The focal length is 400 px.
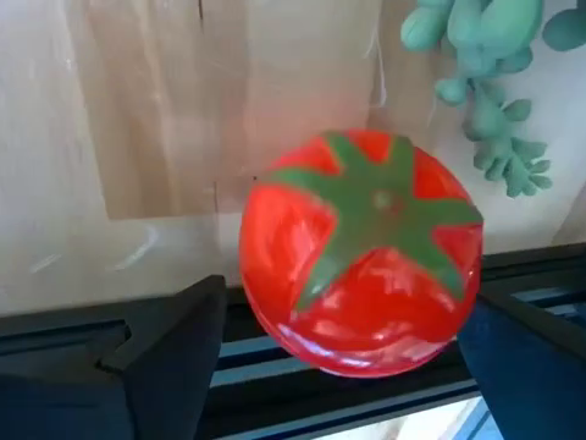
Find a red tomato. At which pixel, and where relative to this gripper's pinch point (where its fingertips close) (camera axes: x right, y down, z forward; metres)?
(361, 249), offset (0.000, -0.015, -0.035)

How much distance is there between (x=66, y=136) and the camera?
0.342ft

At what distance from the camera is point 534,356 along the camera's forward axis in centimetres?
7.2

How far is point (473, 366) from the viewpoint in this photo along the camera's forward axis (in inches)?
3.67

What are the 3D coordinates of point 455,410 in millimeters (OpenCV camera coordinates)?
(97, 112, 228)

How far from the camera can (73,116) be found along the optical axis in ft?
0.34

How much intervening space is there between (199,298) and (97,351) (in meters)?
0.03

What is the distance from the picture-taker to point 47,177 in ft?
0.35

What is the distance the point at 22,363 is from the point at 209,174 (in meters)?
0.07

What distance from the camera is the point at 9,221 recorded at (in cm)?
11.0

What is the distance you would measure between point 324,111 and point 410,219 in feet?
0.15

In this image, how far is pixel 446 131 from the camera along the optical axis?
12.1cm

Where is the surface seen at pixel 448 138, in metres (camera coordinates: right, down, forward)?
(0.049, -0.025, 0.122)

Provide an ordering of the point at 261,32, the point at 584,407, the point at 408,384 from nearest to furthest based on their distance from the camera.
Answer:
1. the point at 584,407
2. the point at 261,32
3. the point at 408,384

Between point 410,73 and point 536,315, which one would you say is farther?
point 410,73

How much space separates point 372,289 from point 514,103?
7.1 centimetres

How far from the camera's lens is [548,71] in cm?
11.2

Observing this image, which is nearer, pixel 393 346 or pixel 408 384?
pixel 393 346
